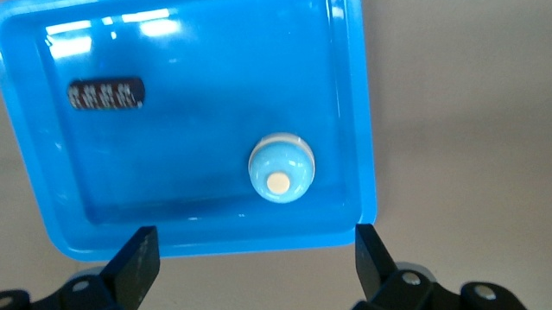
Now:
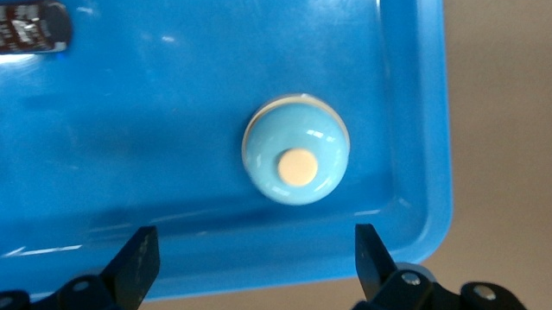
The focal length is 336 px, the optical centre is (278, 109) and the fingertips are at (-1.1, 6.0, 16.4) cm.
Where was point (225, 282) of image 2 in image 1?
[236, 246]
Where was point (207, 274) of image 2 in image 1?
[225, 241]
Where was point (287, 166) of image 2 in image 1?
[272, 182]
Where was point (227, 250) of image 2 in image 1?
[239, 227]
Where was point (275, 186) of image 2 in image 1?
[266, 192]
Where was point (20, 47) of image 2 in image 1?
[117, 107]
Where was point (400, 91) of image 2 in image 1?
[346, 137]
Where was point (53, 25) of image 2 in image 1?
[137, 94]
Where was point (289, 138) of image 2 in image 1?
[274, 165]
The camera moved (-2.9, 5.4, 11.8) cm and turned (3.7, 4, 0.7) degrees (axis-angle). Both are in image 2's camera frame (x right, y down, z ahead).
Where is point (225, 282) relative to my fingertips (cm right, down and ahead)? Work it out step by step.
In image 1: (236, 246)
Lens distortion: small, but the parallax is too slight for a reliable depth
Depth ≈ 20.2 cm
Right of the camera ≈ -3.2 cm
Down from the camera ≈ 10.6 cm
From the fingertips = (right, down, depth) − fingertips = (-3.2, 10.6, 20.2) − (-1.1, 6.0, 16.4) = (-2.1, 4.6, 3.8) cm
Between the fingers? no
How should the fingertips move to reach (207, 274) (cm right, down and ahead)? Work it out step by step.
In image 1: (225, 241)
Lens distortion: small
With the camera's turn undone = (225, 241) rotated by (-3.7, -4, -0.7) degrees = (201, 270)
Disparity in x = 201 − 207 = -6 px, too small to triangulate
Depth ≈ 20.3 cm
Right of the camera = (x − centre x) × depth ÷ focal length = (207 − 278) × 20.3 ÷ 336 = -4.3 cm
Down from the camera = (y − centre y) × depth ÷ focal length = (274 − 109) × 20.3 ÷ 336 = 10.0 cm
From the fingertips = (right, down, depth) − fingertips = (-4.3, 10.0, 20.3) − (-1.1, 6.0, 16.4) = (-3.2, 4.0, 3.9) cm
Between the fingers? no
